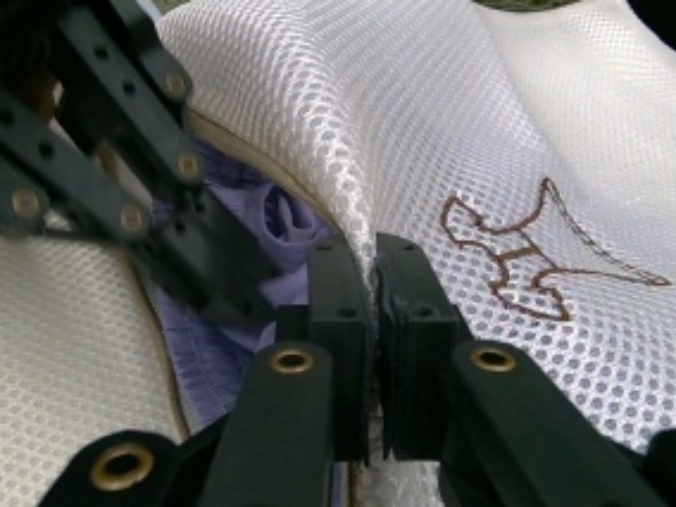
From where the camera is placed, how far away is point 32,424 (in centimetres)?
15.6

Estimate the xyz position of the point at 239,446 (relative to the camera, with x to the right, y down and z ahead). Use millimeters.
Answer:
(-11, 21, 55)

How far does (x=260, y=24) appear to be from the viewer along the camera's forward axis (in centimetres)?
14.3

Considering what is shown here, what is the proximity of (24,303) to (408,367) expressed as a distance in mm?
153

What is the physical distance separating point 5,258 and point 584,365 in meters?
0.190

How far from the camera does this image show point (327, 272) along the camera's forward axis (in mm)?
92

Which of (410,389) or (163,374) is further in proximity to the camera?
(163,374)

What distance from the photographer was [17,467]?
0.470 feet

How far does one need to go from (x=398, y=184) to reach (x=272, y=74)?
2.13 inches

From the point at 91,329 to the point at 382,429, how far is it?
0.131 m

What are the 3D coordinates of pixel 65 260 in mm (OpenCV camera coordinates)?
(-100, 3, 186)

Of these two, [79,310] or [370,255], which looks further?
[79,310]

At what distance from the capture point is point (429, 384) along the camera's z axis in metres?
0.079

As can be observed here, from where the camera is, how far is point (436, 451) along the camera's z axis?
0.082 metres

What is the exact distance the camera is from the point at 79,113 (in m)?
0.140

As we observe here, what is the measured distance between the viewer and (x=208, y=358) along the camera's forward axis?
0.176m
